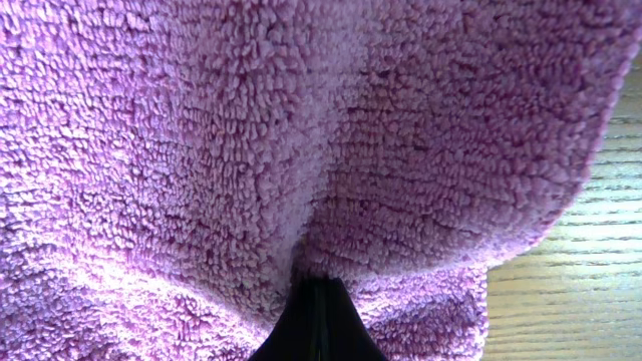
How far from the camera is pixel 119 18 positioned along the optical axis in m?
0.056

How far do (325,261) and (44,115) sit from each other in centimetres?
6.6

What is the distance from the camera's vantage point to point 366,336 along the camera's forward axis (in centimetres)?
6.0

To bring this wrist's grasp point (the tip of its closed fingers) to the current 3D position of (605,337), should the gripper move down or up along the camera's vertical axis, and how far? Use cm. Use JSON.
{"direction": "down", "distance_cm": 2.2}

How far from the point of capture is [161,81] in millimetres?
60

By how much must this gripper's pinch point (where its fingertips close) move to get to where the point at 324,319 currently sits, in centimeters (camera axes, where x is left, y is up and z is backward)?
(-0.2, 0.5, 2.7)

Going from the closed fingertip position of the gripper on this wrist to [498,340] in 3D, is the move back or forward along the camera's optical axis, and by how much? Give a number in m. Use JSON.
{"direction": "forward", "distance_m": 0.019}

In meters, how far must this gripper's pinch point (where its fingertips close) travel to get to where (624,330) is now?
0.112

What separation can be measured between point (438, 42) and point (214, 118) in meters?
0.046

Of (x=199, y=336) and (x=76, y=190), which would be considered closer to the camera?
(x=76, y=190)

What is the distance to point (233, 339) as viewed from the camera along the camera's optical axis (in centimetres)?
9.0

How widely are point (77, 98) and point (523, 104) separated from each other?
0.085 meters

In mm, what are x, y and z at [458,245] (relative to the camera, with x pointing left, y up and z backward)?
(-31, -15, -71)

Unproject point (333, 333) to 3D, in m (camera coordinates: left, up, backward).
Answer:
(-0.003, -0.029, -0.061)

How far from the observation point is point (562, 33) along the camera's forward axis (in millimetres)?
57

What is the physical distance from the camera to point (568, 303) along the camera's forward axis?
10.6 centimetres

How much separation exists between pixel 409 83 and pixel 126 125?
0.057 metres

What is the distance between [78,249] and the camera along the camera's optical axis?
0.239ft

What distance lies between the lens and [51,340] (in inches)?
3.28

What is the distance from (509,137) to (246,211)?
57 mm

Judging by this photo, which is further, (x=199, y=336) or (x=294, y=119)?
(x=199, y=336)

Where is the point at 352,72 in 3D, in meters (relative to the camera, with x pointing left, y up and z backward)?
(-0.007, 0.021, -0.065)

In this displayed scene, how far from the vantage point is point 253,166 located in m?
0.068

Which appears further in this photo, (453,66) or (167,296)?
(167,296)
